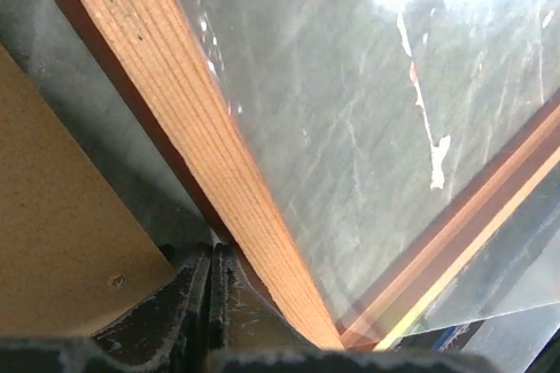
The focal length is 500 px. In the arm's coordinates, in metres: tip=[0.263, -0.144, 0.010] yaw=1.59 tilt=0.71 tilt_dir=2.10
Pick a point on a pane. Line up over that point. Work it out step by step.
Pane: at (395, 30)
Where the gripper would land: (211, 249)
Error right in the image: about 0.075 m
Error up in the image: about 0.054 m
Image right, in the arm's axes = (cos(yaw), sin(yaw)) = (cos(1.59), sin(1.59)) = (-0.019, 1.000)
Image up, in the arm's axes = (-sin(yaw), cos(yaw)) = (-1.000, -0.019)
Move = error right * image right + error up * image up = 0.075 * (-0.019, 1.000) + 0.054 * (-1.000, -0.019) = (-0.055, 0.074) m
Goal = tip + move = (0.263, -0.144) + (-0.055, 0.074) = (0.208, -0.070) m
Distance to move = sqrt((-0.055)^2 + 0.074^2) = 0.092 m
Lined up before the move (within 0.02 m)? 0.092 >= 0.02, so no
